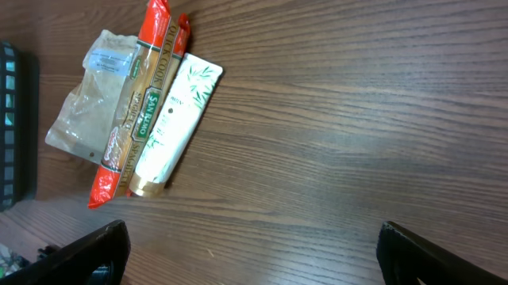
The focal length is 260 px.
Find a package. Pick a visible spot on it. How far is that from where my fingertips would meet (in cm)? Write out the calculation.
Where the fingertips would meet: pixel (251, 235), depth ~ 9.5 cm
Package: pixel (78, 134), depth ~ 43.3 cm
Forward = object depth - fingertip depth = 43.3 - 9.5 = 33.8 cm
Right of the fingertips ~ -29.4 cm
Down from the fingertips ~ -4.7 cm
Straight-line distance = sqrt(forward**2 + right**2 + down**2) = sqrt(33.8**2 + (-29.4)**2 + (-4.7)**2) = 45.0 cm
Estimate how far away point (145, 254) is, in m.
0.429
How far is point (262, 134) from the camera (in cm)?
33.6
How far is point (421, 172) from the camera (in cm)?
26.1
